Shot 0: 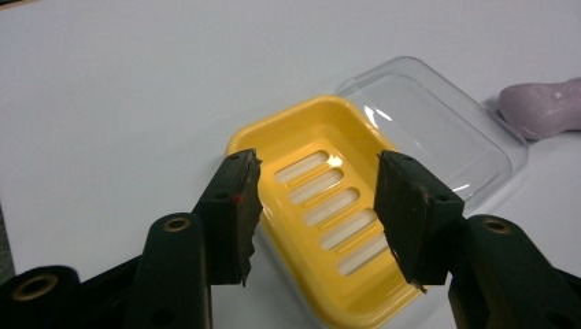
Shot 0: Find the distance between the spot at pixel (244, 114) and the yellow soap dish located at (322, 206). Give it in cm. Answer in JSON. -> {"value_cm": 10.0}
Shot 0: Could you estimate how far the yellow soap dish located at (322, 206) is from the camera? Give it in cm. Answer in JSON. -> {"value_cm": 19.2}
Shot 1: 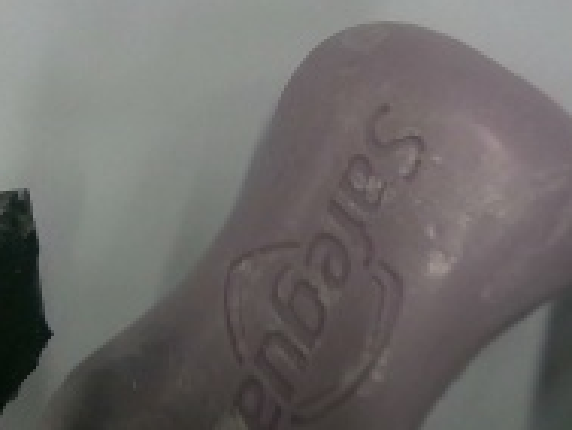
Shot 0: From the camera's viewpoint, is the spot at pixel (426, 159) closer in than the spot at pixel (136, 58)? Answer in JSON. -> {"value": true}
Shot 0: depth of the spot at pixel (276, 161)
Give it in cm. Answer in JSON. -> {"value_cm": 20.5}
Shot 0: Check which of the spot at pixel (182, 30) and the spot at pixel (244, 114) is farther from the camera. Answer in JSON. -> {"value": "spot at pixel (182, 30)"}
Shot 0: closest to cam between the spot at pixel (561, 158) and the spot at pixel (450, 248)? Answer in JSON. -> {"value": "spot at pixel (450, 248)"}
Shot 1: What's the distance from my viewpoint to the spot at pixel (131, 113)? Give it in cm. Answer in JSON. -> {"value_cm": 12.9}
